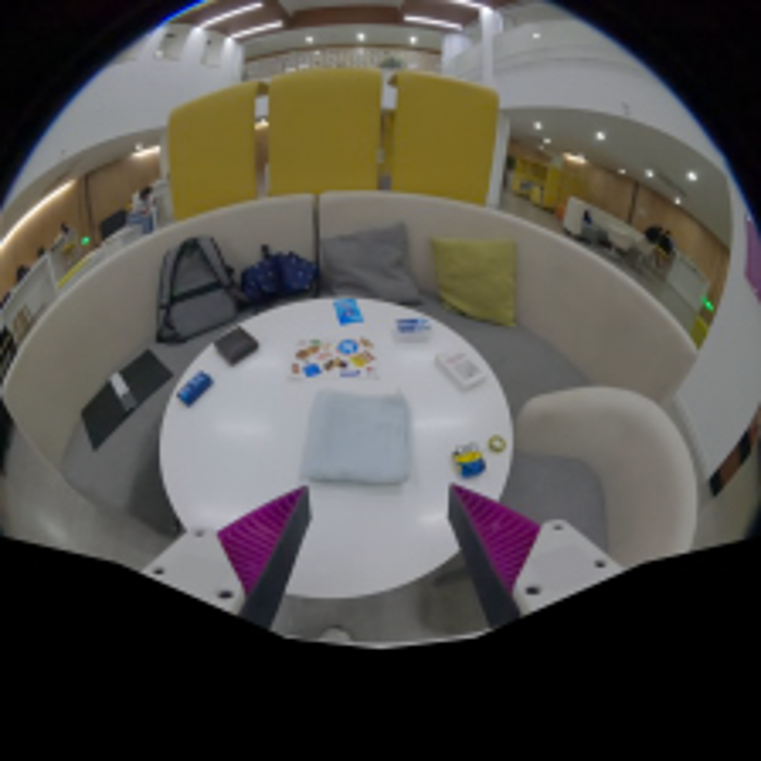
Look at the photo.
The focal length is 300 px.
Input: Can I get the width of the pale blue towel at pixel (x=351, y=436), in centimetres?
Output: 19.1
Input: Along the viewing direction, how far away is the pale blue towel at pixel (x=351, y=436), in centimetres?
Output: 56.5
